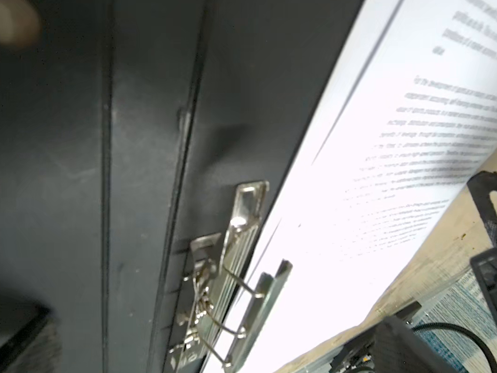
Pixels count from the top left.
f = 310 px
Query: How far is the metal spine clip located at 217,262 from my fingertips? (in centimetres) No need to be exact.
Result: About 3 cm.
